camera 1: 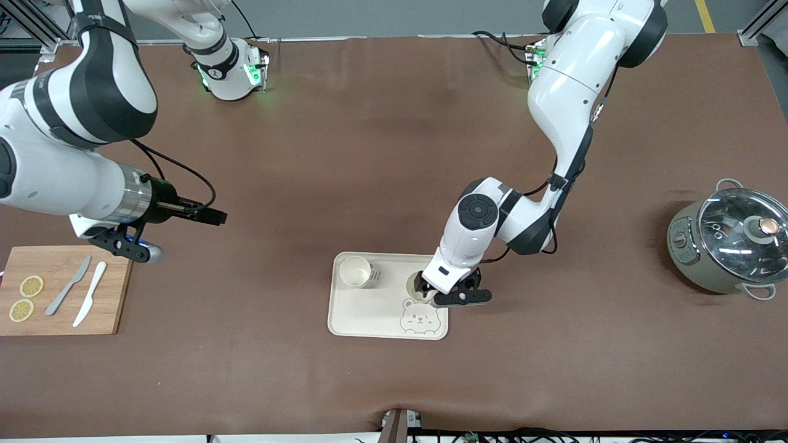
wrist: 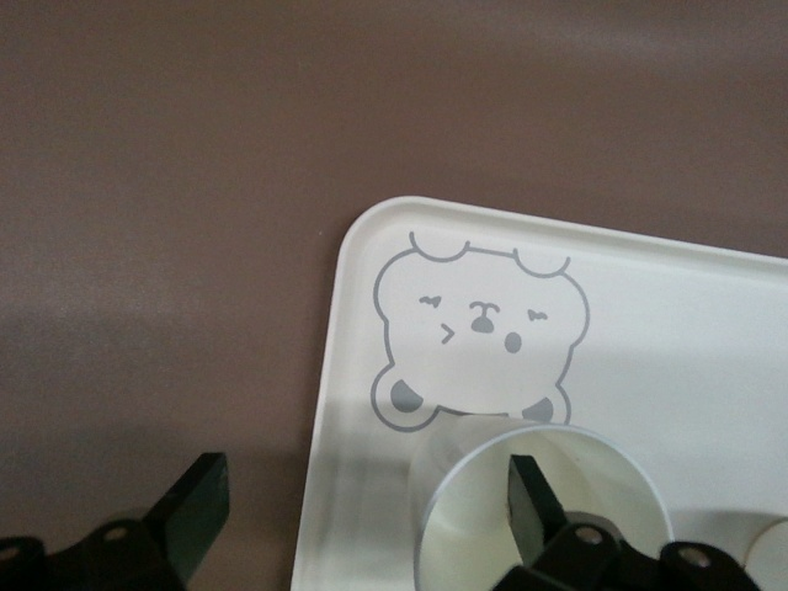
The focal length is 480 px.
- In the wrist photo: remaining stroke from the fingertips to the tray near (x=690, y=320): 3in.
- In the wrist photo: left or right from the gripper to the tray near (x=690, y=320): Right.
